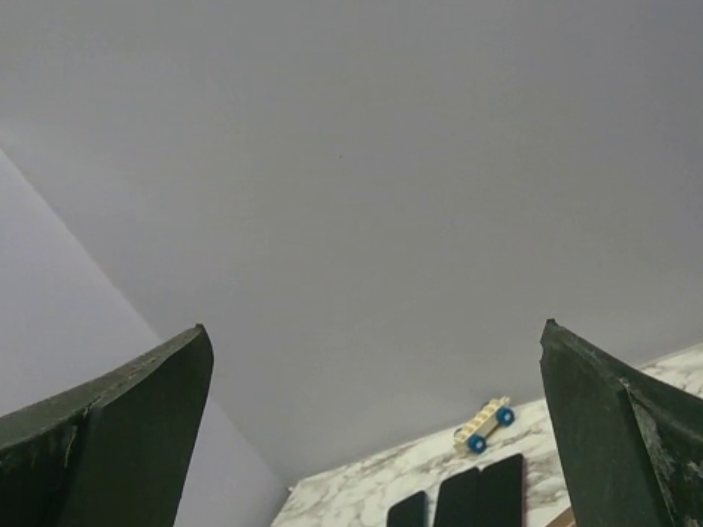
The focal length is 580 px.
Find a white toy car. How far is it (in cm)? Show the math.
Pixel: (497, 415)
Endpoints: (461, 449), (509, 401)
Span in the image = √((509 − 461)² + (449 − 401)²) = 68 px
Physical span ≈ 10.9 cm
Distance from the camera = focal length × physical span ÷ span in the image = 580 × 10.9 ÷ 68 = 93.0 cm
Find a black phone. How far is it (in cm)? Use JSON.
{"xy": [454, 521], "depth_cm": 77.1}
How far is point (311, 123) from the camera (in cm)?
85.5
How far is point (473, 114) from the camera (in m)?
0.774
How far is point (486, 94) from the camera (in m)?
0.757
